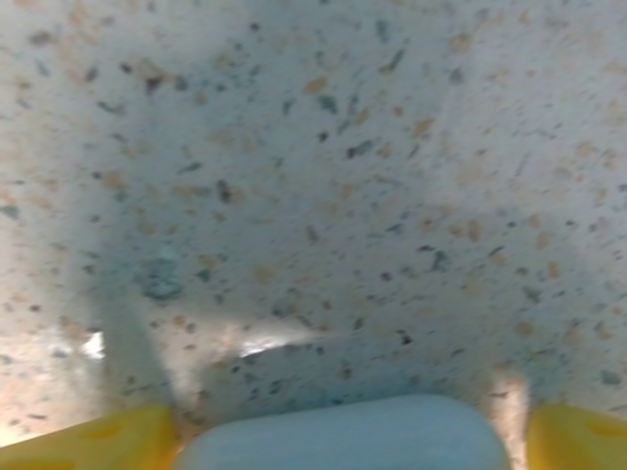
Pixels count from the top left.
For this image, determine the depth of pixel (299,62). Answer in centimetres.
approx. 7.4cm
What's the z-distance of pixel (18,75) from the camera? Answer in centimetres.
approx. 7.7cm
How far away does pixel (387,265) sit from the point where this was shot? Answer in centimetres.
approx. 8.3cm
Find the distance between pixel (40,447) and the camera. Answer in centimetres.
approx. 7.5cm
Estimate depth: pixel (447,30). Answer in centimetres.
approx. 7.1cm
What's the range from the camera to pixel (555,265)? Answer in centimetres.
approx. 8.1cm
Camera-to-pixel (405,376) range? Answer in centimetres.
approx. 9.0cm
